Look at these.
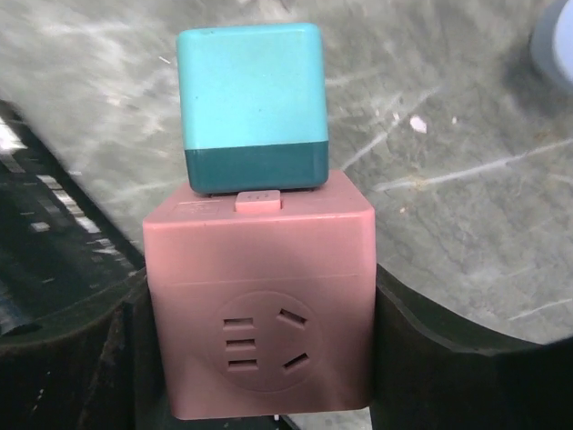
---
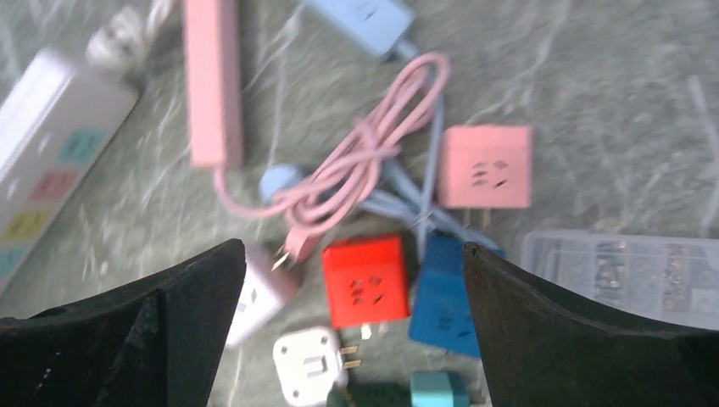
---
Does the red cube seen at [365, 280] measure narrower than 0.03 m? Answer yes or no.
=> no
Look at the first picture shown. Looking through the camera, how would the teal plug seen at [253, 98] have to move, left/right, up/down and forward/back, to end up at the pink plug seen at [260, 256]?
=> 0.003 m to the right; 0.041 m down; 0.011 m back
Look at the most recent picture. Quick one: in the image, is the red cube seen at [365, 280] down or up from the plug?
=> up
